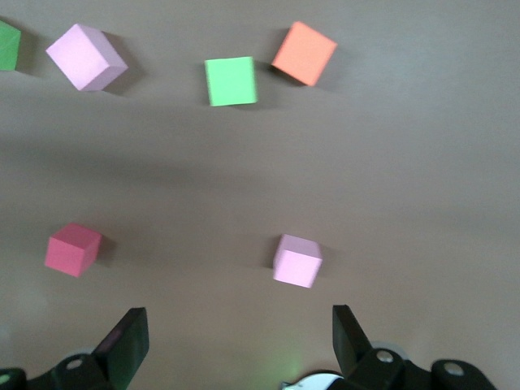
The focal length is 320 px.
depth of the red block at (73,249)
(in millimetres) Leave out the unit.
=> 524
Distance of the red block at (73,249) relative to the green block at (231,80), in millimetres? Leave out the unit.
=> 382
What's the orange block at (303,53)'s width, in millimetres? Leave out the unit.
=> 63
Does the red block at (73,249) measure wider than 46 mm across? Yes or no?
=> yes
